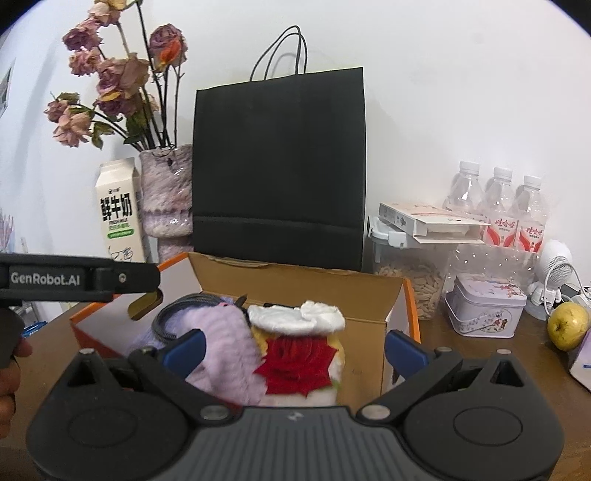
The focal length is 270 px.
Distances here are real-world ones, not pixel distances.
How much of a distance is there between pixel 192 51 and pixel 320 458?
623 millimetres

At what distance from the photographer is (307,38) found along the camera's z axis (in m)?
0.345

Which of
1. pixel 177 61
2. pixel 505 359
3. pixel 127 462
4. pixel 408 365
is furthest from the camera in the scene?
pixel 177 61

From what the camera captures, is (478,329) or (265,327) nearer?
(265,327)

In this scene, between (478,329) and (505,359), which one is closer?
(505,359)

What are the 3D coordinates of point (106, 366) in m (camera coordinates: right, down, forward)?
(-0.059, 0.031, 0.066)

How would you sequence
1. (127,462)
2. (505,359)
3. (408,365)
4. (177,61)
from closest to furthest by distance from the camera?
(127,462)
(505,359)
(408,365)
(177,61)

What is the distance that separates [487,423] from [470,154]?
0.437 m

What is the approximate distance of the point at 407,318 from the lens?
24.7cm

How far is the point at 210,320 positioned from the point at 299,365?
7.9 cm

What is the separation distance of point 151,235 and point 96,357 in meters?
0.389

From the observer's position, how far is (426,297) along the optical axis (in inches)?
13.24

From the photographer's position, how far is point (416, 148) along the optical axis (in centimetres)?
37.2

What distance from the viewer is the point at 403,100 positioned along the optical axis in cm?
34.8

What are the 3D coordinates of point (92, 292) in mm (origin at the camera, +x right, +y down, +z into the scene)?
(-107, 14, 115)

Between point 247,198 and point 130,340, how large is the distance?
0.239 metres

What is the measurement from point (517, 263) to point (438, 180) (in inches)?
7.39

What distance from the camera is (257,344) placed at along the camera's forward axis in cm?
22.2

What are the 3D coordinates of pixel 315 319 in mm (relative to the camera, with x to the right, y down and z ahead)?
(13, 36, 186)

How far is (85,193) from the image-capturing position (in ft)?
1.987

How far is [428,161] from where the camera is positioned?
0.374 metres

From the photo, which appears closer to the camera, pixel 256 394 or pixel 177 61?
pixel 256 394

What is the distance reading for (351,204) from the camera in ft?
1.035
